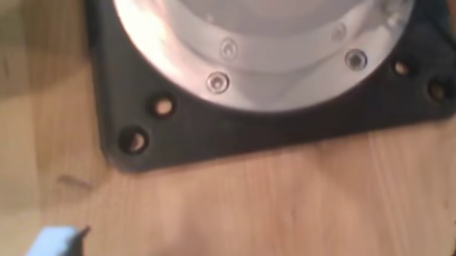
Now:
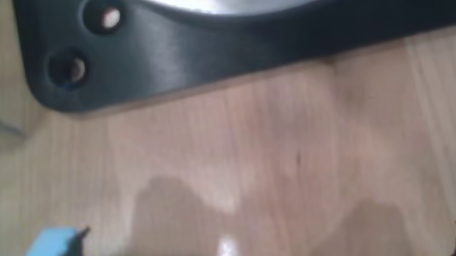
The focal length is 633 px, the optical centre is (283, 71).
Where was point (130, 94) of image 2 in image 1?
[177, 160]
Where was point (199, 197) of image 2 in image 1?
[221, 238]
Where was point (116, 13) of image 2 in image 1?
[169, 104]
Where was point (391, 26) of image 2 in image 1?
[360, 124]
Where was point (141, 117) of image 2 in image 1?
[181, 178]
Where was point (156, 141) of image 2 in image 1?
[191, 196]
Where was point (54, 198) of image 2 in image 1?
[111, 236]
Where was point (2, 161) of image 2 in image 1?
[72, 207]
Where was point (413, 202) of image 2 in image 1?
[371, 247]
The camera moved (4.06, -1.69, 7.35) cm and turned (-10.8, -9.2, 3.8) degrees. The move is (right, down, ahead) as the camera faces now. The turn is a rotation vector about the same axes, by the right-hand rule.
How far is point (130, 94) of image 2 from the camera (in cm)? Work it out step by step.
In image 1: (177, 160)
Lens distortion: small
Without the rotation = (177, 160) rotated by (10.8, 9.2, -3.8) degrees = (282, 43)
Disparity in x = 282 - 130 = 152 px
Pixels from centre = 282 - 283 = -1 px
Depth = (focal length * move right - pixels from centre * move ahead) / disparity = (633 * 4.06 - (-1) * 7.35) / 152 = (2569.98 - (-7.35)) / 152 = 2577.33 / 152 = 17.0 cm
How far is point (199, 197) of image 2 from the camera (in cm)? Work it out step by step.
In image 1: (221, 238)
Lens distortion: small
Without the rotation = (221, 238) rotated by (10.8, 9.2, -3.8) degrees = (330, 115)
Disparity in x = 330 - 199 = 131 px
Pixels from centre = 330 - 283 = 47 px
Depth = (focal length * move right - pixels from centre * move ahead) / disparity = (633 * 4.06 - 47 * 7.35) / 131 = (2569.98 - 345.45) / 131 = 2224.53 / 131 = 17.0 cm
